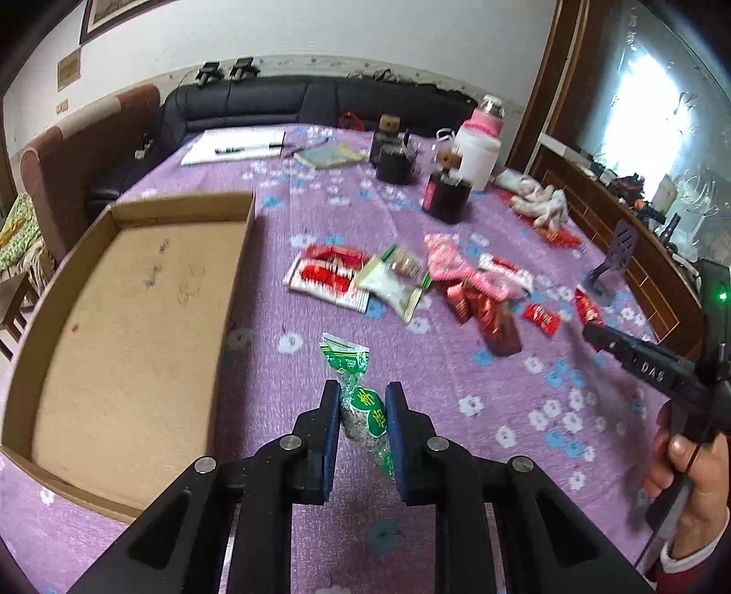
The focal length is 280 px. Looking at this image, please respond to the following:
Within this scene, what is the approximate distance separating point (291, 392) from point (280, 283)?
101 mm

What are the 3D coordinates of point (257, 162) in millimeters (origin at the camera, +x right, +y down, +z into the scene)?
(-177, -260, 404)

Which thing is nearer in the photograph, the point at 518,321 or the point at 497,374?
the point at 497,374

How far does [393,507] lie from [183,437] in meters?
0.137

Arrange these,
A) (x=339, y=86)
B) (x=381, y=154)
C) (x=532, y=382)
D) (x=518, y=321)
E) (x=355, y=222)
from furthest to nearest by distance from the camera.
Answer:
(x=339, y=86), (x=381, y=154), (x=355, y=222), (x=518, y=321), (x=532, y=382)

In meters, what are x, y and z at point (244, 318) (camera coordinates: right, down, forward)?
(-0.092, 0.002, 0.209)

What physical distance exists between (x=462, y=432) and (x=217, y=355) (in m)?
0.169

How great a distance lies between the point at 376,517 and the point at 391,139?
0.508 m

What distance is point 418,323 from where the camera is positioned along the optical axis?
236 millimetres

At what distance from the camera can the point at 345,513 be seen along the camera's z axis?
0.134 meters

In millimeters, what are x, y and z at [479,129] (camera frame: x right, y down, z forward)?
(237, -370, 435)

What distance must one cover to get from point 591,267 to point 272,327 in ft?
1.710

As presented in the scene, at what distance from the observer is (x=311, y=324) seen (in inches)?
8.52

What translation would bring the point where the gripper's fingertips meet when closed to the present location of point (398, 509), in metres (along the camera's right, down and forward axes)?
(0.023, 0.083, 0.008)

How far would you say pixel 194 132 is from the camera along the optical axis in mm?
1033

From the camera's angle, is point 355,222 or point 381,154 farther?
point 381,154

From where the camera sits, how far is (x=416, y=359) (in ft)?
0.695

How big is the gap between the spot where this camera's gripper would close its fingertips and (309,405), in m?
0.061

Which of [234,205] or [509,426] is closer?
[509,426]

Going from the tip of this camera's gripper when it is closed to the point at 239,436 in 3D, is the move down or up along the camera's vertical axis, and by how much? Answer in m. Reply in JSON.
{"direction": "down", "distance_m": 0.041}

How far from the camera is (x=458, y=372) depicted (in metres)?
0.210

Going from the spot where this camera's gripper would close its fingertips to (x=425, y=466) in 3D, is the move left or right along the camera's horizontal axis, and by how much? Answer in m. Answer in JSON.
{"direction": "right", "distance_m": 0.019}

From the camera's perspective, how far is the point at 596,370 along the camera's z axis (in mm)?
233

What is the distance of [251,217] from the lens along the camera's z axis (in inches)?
10.15

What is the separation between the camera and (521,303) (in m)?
0.278

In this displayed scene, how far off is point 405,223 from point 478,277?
131mm

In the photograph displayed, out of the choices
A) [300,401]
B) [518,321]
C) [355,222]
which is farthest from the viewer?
[355,222]
